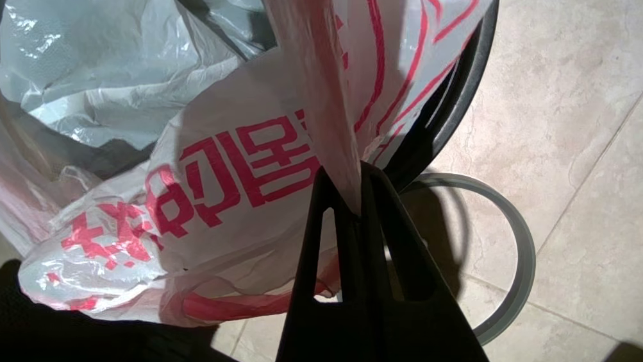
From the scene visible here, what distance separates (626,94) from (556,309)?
283mm

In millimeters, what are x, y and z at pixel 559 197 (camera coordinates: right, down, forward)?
(292, 20, 508)

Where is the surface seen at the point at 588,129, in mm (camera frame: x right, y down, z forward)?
(312, -60, 486)

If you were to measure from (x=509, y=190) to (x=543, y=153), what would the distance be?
0.188 feet

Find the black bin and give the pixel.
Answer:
[458,79]

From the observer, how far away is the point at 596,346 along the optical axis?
56.5cm

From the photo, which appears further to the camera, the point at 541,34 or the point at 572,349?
the point at 572,349

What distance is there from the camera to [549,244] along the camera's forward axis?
52.5 cm

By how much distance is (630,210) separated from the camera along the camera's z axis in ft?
1.680

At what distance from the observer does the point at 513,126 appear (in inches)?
19.11

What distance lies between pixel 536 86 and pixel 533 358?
0.369 metres

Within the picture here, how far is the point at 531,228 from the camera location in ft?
1.704

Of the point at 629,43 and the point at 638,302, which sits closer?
the point at 629,43

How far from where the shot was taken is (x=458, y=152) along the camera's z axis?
1.627 ft

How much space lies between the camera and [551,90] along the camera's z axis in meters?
0.474

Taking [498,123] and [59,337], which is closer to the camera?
[498,123]

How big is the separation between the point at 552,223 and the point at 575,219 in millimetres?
28

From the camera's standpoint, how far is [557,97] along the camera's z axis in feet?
1.562
